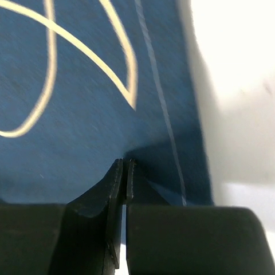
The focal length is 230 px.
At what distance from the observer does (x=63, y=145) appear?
170 mm

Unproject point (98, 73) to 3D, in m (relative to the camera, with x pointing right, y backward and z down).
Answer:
(-0.021, -0.124, -0.035)

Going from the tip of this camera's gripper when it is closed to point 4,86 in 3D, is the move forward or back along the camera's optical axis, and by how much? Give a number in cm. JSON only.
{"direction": "forward", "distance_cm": 2.0}

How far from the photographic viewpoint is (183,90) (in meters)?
0.11

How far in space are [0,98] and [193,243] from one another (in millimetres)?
195

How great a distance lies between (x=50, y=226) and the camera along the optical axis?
0.105ft

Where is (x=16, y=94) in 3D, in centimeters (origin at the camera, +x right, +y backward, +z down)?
(-9.0, -16.6, -3.2)

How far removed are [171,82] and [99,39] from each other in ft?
0.14

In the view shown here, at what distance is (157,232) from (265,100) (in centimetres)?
8.6

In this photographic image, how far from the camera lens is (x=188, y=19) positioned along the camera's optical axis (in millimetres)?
91

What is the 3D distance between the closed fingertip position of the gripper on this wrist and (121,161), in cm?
1.1

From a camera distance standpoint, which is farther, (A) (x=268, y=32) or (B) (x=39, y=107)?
(B) (x=39, y=107)

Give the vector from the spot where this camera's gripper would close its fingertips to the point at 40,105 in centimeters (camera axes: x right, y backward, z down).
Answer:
(-6.3, -1.1, -4.1)

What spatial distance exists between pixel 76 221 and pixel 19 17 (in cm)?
13.7

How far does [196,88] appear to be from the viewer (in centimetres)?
10.4

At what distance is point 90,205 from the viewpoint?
0.248 feet

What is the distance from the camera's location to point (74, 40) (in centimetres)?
12.1

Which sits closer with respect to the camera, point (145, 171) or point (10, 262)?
point (10, 262)

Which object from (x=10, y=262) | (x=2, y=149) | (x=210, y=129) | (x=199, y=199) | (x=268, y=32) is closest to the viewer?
(x=10, y=262)

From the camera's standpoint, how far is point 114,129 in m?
0.14

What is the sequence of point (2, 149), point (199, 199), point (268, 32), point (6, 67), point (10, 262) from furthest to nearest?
1. point (2, 149)
2. point (6, 67)
3. point (199, 199)
4. point (268, 32)
5. point (10, 262)

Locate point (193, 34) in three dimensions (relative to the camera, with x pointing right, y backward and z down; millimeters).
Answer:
(23, -93, -43)

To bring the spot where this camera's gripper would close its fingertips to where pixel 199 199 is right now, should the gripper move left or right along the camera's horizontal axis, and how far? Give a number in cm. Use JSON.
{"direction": "right", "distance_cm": 4.4}

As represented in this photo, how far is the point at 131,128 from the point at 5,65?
0.340ft

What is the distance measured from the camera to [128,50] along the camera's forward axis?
0.359 ft

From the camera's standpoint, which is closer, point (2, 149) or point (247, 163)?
point (247, 163)

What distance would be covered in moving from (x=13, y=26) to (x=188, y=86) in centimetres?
11.4
